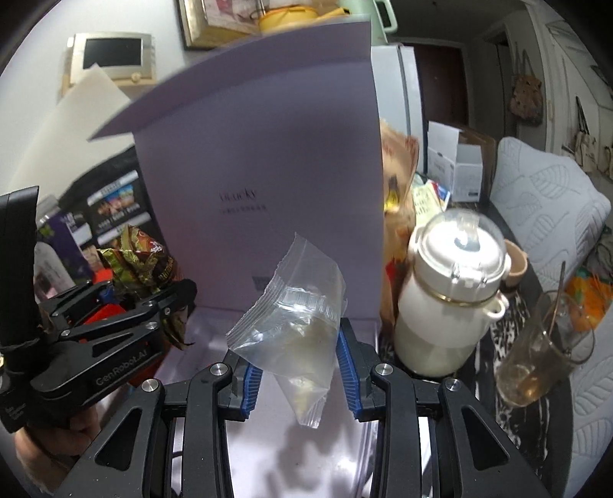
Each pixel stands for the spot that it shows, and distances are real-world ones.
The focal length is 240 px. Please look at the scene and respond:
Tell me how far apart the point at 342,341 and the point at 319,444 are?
0.504ft

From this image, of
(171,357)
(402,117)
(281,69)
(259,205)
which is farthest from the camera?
(402,117)

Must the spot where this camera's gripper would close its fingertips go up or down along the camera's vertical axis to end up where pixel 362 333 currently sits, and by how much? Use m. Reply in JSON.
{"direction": "down", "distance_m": 0.037}

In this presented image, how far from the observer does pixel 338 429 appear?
0.588 feet

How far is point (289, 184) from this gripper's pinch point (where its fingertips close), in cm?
9.9

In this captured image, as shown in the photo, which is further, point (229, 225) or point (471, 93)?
point (471, 93)

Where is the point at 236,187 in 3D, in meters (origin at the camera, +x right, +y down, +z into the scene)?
(-0.051, -0.058, 0.175)

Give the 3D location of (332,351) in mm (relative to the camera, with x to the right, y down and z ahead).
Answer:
(14, 42, 104)

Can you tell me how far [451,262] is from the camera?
0.139 meters

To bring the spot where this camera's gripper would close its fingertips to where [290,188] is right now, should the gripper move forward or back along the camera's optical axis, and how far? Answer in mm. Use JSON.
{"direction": "forward", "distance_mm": 37}

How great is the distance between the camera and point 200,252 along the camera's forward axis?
22.5cm

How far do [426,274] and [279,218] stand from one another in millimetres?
121

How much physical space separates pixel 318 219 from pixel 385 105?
2.317ft

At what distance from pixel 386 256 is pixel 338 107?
0.395ft

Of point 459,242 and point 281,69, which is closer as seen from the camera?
point 281,69

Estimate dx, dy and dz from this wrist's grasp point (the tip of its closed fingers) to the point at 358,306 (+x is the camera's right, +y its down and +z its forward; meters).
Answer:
(0.052, 0.006, 0.086)

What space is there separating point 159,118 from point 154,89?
0.214 feet

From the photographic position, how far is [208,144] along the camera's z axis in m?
0.158

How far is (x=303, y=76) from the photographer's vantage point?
0.117 meters

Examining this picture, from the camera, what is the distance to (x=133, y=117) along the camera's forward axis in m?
0.128

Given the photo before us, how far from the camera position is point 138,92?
1.059 feet

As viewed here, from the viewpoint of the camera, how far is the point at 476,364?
20.0 centimetres

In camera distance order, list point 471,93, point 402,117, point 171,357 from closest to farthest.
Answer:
1. point 171,357
2. point 402,117
3. point 471,93

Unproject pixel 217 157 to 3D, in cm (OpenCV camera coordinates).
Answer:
(-6.6, -8.1, 16.4)

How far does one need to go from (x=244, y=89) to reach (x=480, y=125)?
3553 millimetres

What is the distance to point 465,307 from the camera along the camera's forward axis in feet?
0.464

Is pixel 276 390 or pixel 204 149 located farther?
pixel 276 390
